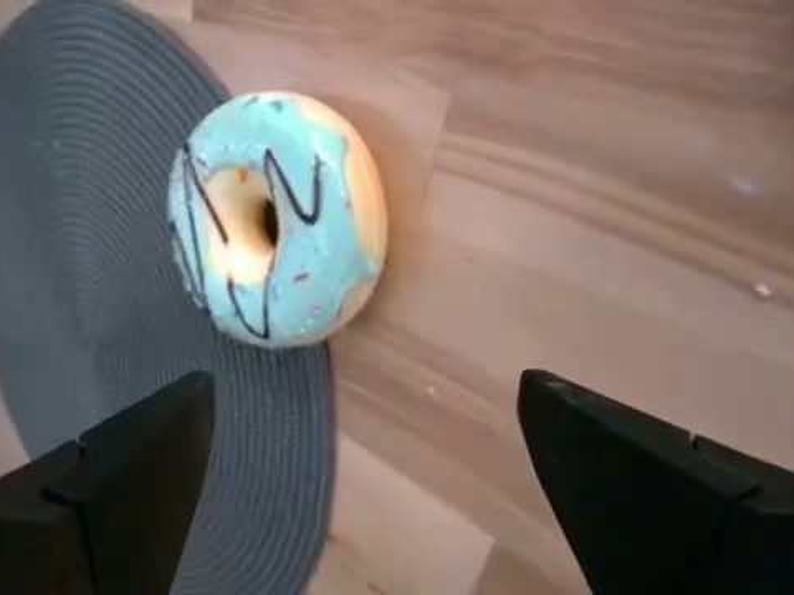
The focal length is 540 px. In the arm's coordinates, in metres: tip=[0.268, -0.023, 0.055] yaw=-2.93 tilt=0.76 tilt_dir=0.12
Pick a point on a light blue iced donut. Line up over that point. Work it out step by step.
Light blue iced donut: pixel (275, 195)
Spot straight below the gripper: (514, 318)
Error right in the picture ≈ -0.064 m
Error up in the picture ≈ 0.032 m
Picture right, in the arm's axes = (cos(yaw), sin(yaw)) = (cos(-2.93), sin(-2.93)) = (-0.978, -0.210)
Picture up, in the arm's axes = (-sin(yaw), cos(yaw)) = (0.210, -0.978)
Move = error right * picture right + error up * picture up = -0.064 * (-0.978, -0.210) + 0.032 * (0.210, -0.978) = (0.069, -0.018) m
Goal = tip + move = (0.268, -0.023) + (0.069, -0.018) = (0.337, -0.041) m
Distance to move = sqrt(0.069^2 + (-0.018)^2) = 0.071 m
Lined up before the move (within 0.02 m)? 0.071 >= 0.02, so no
